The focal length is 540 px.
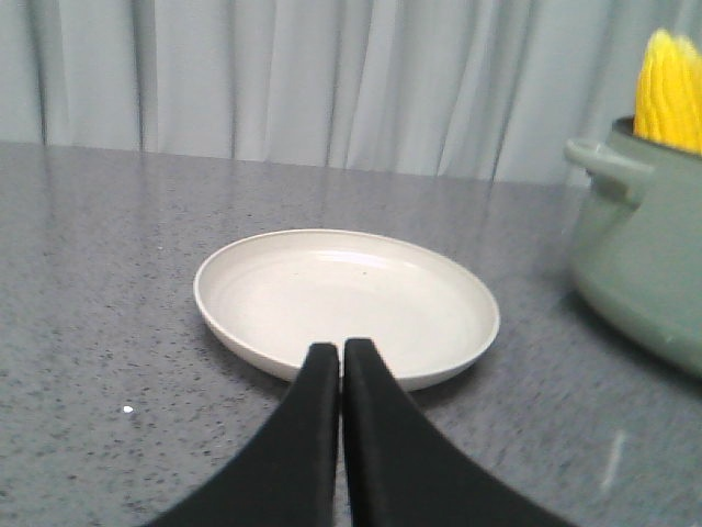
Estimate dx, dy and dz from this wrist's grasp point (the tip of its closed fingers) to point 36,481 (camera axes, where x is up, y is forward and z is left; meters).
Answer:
(-0.069, 0.105, 0.125)

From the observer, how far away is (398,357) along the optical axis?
32.9cm

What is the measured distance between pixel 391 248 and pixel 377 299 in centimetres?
6.0

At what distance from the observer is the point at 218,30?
2.241 ft

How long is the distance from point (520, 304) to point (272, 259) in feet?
0.64

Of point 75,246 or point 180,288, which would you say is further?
point 75,246

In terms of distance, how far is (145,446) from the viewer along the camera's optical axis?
251mm

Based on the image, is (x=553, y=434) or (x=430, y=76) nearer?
(x=553, y=434)

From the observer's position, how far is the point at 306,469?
70 mm

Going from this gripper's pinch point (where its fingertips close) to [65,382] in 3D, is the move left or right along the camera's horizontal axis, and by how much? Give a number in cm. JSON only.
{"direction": "left", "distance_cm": 14.3}

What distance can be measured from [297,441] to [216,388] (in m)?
0.23

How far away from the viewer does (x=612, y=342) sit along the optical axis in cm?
38.8

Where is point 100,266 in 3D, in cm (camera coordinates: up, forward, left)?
(-1.9, 41.2, 18.0)

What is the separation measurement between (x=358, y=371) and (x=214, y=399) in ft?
0.68

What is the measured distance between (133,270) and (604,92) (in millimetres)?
673

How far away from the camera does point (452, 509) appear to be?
0.06m

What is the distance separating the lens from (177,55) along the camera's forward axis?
68.6 centimetres

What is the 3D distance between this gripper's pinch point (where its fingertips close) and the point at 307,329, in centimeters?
22.7

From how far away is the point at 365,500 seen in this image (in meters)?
0.07

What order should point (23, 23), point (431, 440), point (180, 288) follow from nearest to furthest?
point (431, 440) → point (180, 288) → point (23, 23)

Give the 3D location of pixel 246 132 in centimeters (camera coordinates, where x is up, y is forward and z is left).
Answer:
(14.9, 74.6, 12.6)

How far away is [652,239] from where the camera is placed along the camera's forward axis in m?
0.34

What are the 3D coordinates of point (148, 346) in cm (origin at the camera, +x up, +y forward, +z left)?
(-6.2, 32.2, 11.2)

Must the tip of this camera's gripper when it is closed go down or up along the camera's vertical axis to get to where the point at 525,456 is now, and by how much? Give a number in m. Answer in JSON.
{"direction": "down", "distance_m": 0.077}

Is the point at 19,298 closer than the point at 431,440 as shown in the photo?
No

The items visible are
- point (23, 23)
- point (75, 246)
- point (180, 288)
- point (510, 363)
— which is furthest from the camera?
point (23, 23)

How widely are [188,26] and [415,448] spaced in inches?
27.31
